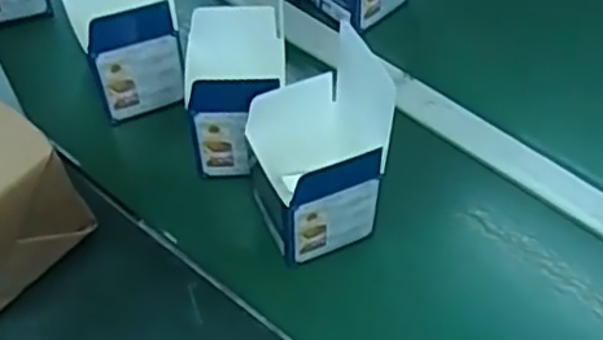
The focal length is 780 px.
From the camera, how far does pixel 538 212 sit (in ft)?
2.182

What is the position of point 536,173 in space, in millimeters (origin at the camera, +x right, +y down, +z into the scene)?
(209, 3, 684)

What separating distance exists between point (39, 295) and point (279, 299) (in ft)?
0.627

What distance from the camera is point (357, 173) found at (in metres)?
0.579

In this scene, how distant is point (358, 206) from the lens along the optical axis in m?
0.609

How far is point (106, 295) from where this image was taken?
0.630m

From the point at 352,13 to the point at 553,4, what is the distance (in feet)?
0.712

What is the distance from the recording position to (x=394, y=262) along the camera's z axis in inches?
25.93

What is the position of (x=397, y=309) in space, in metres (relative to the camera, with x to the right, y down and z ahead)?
(0.081, 0.117, 0.643)

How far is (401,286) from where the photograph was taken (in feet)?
2.136

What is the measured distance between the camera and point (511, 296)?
63.7 centimetres

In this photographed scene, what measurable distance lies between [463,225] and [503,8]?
0.263 m

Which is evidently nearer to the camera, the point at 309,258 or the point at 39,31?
the point at 309,258

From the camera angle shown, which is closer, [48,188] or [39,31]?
[48,188]

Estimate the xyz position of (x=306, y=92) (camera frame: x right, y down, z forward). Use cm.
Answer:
(0.4, -6.0, 61.1)

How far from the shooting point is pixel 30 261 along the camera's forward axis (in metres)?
0.603

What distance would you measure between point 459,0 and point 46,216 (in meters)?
0.461

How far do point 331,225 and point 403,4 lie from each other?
0.945 ft

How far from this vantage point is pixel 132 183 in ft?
2.487

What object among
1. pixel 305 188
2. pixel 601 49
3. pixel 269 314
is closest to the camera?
pixel 305 188

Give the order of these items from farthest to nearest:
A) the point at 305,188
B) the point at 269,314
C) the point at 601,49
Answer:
the point at 601,49 → the point at 269,314 → the point at 305,188

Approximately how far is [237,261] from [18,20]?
347 millimetres
